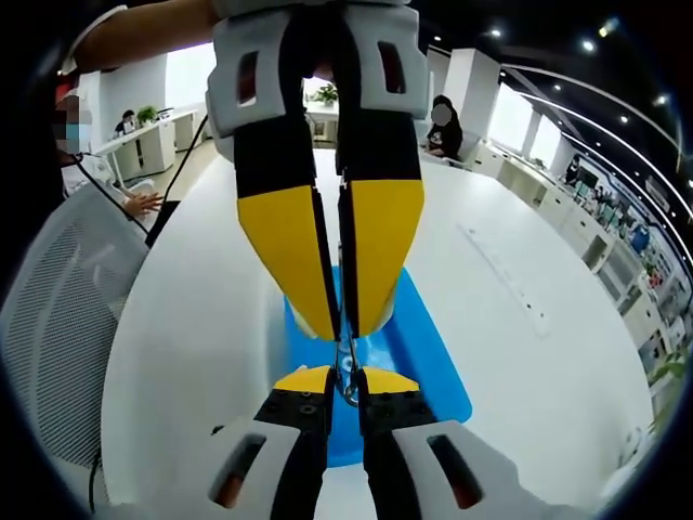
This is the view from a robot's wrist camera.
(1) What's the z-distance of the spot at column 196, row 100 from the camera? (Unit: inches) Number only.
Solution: 103.4
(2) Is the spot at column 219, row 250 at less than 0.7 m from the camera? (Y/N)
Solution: Y.
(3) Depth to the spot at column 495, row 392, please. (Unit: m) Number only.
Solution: 0.184
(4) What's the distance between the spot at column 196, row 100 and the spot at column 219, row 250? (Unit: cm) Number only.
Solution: 454.2
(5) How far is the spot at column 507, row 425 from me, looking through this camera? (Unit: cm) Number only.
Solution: 15.3
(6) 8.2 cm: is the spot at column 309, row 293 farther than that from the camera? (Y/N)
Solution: N.
